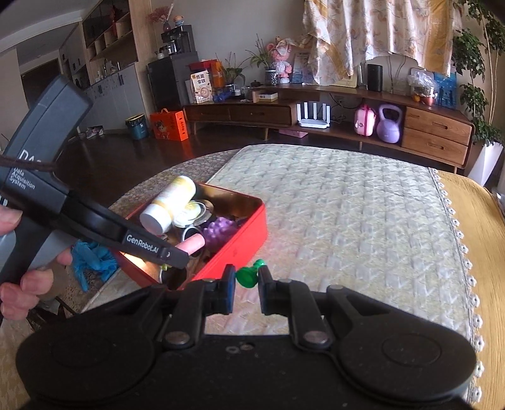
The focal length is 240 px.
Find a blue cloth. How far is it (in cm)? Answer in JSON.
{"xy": [90, 255], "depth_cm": 31.1}
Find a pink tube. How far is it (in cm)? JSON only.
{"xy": [195, 244], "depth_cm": 24.9}
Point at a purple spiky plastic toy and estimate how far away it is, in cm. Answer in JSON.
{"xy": [220, 231], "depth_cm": 30.7}
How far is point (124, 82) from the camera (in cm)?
242.6
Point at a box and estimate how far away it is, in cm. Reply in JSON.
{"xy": [169, 124], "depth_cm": 220.9}
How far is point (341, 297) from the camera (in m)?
0.08
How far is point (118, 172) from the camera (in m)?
1.95
